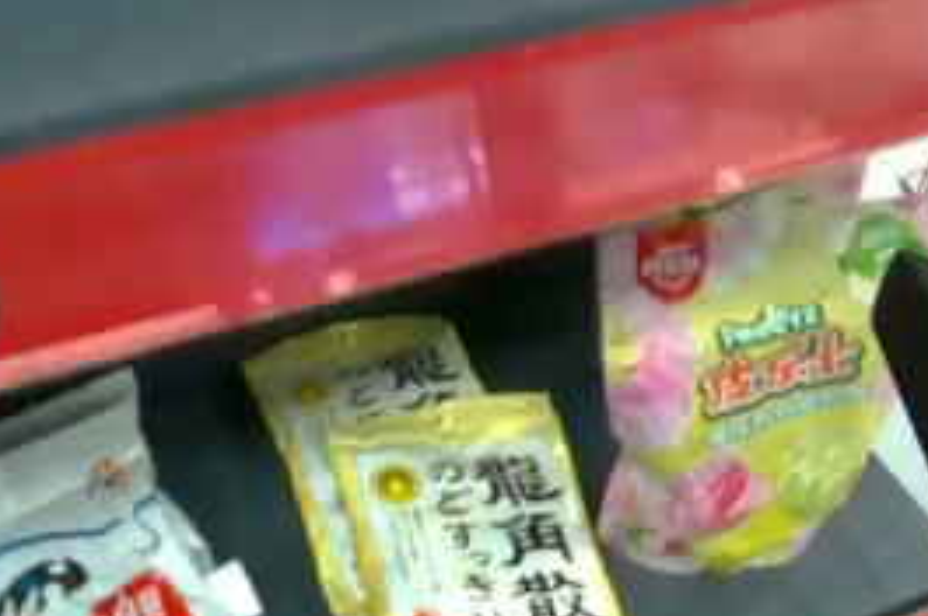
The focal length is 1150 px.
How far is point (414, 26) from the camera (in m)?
0.227
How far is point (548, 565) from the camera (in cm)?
58.7
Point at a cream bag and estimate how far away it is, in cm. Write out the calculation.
Location: (506, 575)
Endpoints: (369, 586), (592, 542)
Apparent size = sqrt((592 - 369)^2 + (586 - 542)^2) = 227 px
Actual size ≈ 12.0 cm
Depth = focal length * actual size / apparent size = 1150 * 12.0 / 227 = 60.8 cm
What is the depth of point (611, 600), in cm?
58.5
